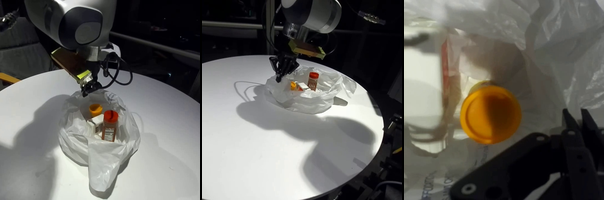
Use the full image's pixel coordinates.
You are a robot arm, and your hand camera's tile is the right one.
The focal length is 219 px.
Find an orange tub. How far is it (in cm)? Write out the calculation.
Position in the image: (490, 115)
Opposite edges: (464, 99), (516, 130)
Size in the image = √((516 - 464)² + (130 - 99)²) = 61 px
True size ≈ 5.1 cm
Depth = focal length × true size / size in the image = 219 × 5.1 / 61 = 18.3 cm
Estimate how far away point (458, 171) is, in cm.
22.5
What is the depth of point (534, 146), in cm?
11.2
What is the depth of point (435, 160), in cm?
22.1
